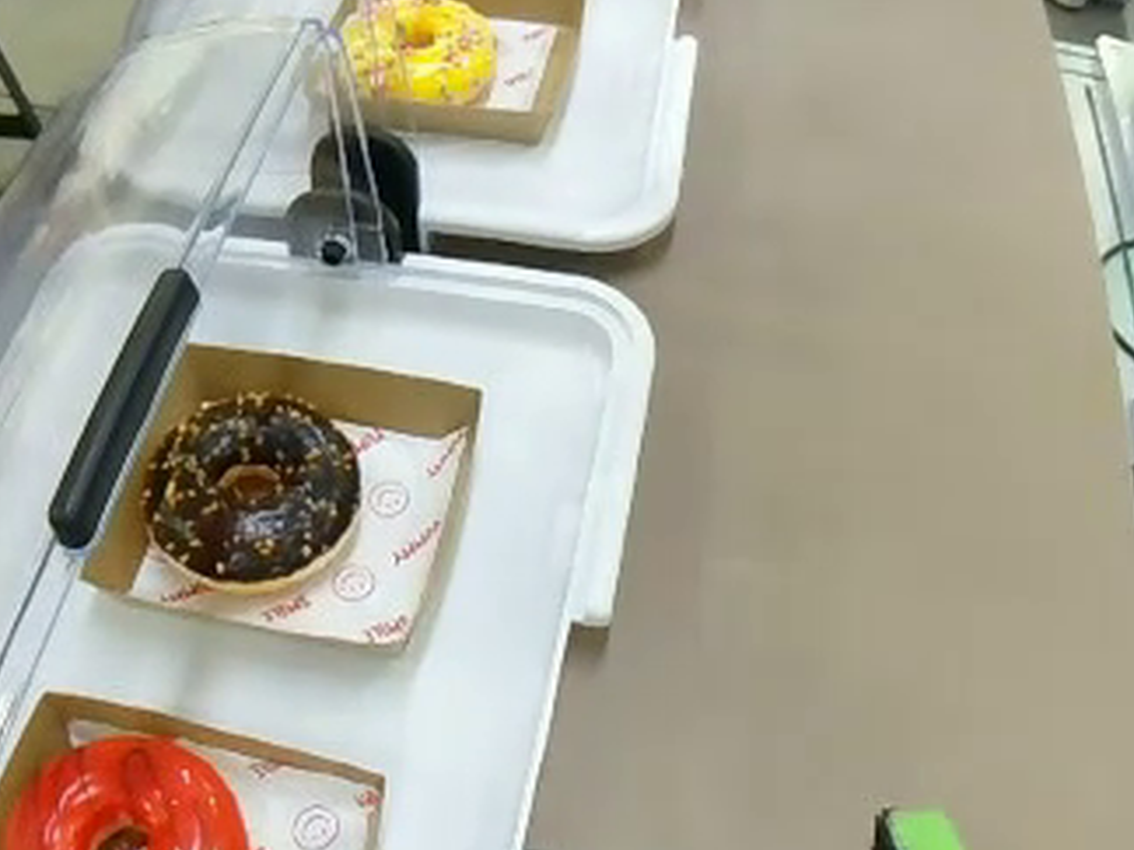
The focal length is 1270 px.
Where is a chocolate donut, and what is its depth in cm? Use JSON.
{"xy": [253, 480], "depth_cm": 53.5}
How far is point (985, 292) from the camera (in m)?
0.609
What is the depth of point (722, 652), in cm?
50.9
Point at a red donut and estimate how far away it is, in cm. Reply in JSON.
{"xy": [127, 799], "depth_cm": 45.2}
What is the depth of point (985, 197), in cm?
64.8
